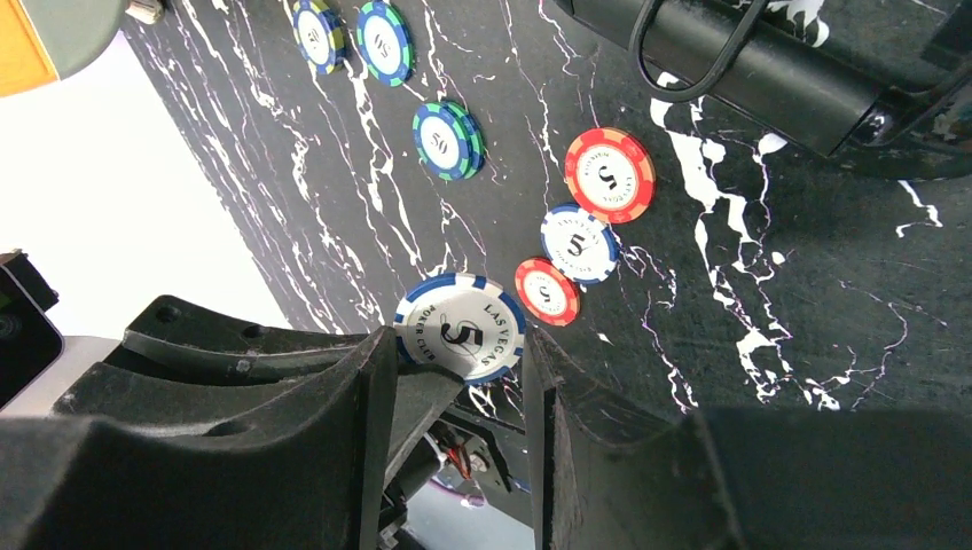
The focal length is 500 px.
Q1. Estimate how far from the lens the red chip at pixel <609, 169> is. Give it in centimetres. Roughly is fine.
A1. approximately 20 centimetres

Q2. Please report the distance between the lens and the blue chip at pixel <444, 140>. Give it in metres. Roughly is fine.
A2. approximately 0.25 metres

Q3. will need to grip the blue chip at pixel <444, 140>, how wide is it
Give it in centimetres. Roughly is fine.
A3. approximately 4 centimetres

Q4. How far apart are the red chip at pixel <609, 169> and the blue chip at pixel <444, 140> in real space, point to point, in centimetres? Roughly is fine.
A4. approximately 9 centimetres

